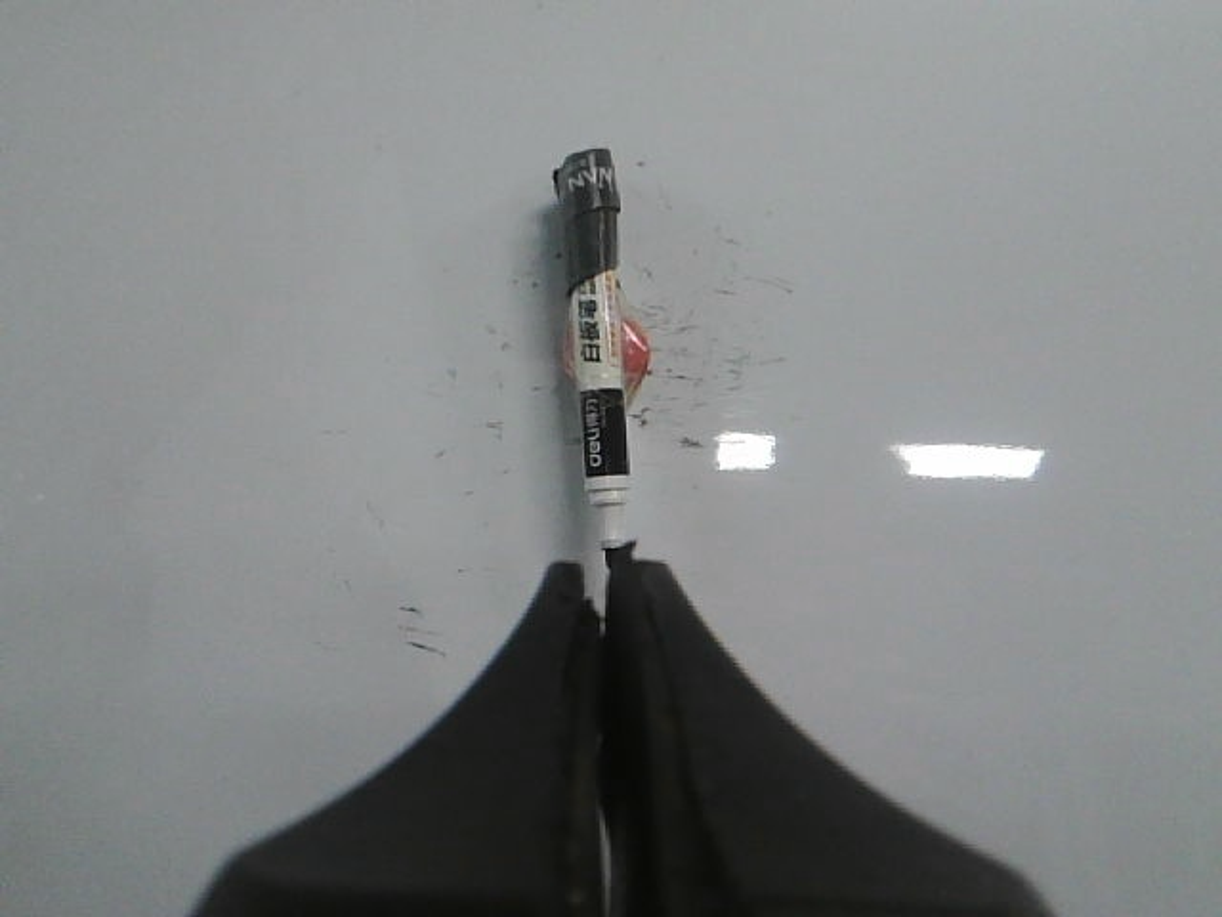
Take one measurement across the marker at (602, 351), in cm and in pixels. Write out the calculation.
Real size ≈ 12.9 cm
Edge pixels: (583, 152), (622, 545)
Size in pixels = sqrt((622 - 583)^2 + (545 - 152)^2) = 395 px
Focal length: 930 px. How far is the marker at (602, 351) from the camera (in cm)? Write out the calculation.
Distance from the camera = focal length * real size / size in pixels = 930 * 12.9 / 395 = 30.4 cm
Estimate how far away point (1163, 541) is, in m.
0.315
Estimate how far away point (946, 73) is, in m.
0.332
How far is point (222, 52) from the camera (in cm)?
33.9
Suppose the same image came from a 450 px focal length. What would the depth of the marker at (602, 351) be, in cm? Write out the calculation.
Distance from the camera = focal length * real size / size in pixels = 450 * 12.9 / 395 = 14.7 cm
